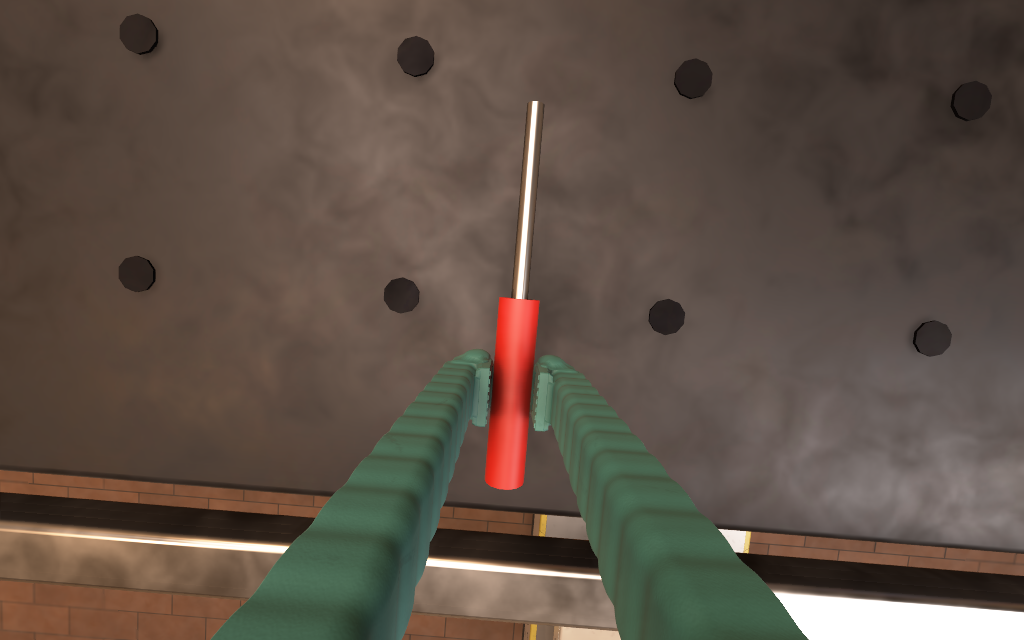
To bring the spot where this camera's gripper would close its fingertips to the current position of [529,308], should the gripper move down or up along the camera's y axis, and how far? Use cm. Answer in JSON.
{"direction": "up", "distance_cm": 5.5}

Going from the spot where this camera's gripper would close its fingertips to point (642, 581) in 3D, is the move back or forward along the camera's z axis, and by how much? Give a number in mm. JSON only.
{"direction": "back", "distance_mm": 205}

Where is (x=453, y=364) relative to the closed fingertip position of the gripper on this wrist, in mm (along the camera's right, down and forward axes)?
(-38, -18, -21)

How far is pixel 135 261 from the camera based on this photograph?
0.419 meters

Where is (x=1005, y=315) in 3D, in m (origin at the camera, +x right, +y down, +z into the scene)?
(0.488, -0.004, 0.420)

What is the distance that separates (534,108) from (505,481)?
25.0cm

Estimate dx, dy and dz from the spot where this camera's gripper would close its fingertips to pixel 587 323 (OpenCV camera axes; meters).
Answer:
(0.075, -0.044, 0.125)

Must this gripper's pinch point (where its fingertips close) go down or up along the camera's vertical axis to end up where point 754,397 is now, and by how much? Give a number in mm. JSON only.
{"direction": "down", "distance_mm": 31}

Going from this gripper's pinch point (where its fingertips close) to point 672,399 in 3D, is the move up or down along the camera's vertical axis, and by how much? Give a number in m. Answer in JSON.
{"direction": "down", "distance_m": 0.033}

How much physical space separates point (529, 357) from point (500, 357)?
0.064 ft

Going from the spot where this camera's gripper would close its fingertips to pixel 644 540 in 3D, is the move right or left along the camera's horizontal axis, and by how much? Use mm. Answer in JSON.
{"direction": "right", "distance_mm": 31}

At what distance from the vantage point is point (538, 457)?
1.431ft

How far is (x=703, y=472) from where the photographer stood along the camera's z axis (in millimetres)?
436

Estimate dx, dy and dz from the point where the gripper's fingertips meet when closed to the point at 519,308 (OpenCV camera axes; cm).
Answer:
(0.5, -5.5, -1.9)

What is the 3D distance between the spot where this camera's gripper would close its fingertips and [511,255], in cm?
16.4

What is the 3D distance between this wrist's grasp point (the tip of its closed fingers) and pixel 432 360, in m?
0.152

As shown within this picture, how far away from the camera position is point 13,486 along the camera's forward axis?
1334 mm

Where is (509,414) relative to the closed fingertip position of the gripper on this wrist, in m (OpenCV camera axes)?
(-0.002, 0.016, -0.013)

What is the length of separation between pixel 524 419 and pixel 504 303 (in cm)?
8.1

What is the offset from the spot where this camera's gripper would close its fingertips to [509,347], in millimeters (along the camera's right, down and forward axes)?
(-2, -29, -16)
